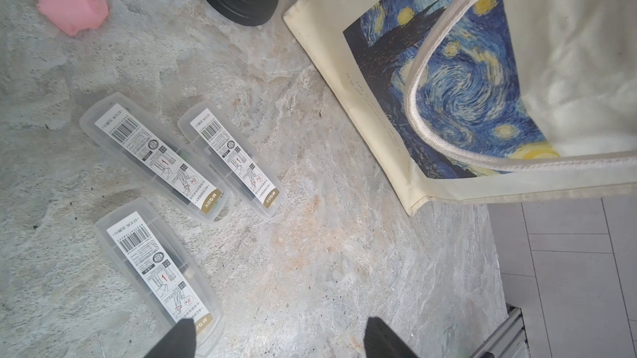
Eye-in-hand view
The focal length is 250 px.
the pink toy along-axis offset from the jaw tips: 163 mm
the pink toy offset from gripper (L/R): 158 mm left
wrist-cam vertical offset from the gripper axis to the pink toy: 118 mm up
